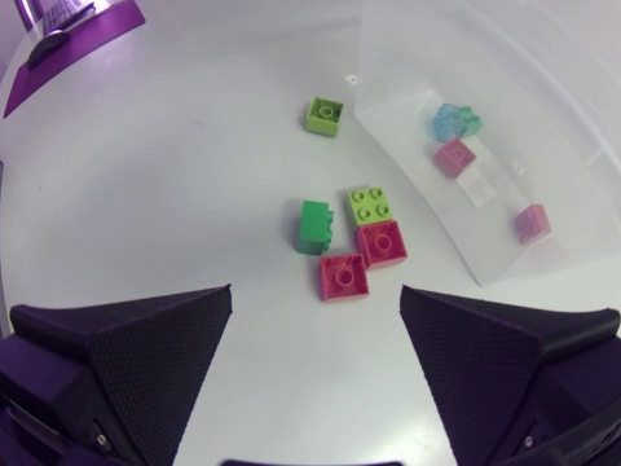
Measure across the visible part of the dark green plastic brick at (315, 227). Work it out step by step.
True span ~ 2.4 cm
Edge pixels: (297, 226), (331, 229)
Apparent span = sqrt((331 - 297)**2 + (229 - 226)**2) = 34 px
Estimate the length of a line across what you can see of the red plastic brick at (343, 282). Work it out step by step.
True span ~ 3.3 cm
Edge pixels: (340, 255), (345, 300)
Apparent span = sqrt((345 - 340)**2 + (300 - 255)**2) = 45 px
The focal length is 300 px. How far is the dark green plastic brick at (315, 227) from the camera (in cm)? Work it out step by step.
Depth = focal length * true span / apparent span = 300 * 2.4 / 34 = 21.2 cm
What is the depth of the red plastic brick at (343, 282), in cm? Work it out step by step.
Depth = focal length * true span / apparent span = 300 * 3.3 / 45 = 22.0 cm
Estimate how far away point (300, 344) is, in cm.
20.5
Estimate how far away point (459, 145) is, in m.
0.186
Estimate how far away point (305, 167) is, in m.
0.270
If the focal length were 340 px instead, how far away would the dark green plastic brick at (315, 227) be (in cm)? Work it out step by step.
Depth = focal length * true span / apparent span = 340 * 2.4 / 34 = 24.0 cm
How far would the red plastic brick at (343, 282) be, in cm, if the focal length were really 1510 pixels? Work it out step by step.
Depth = focal length * true span / apparent span = 1510 * 3.3 / 45 = 110.7 cm
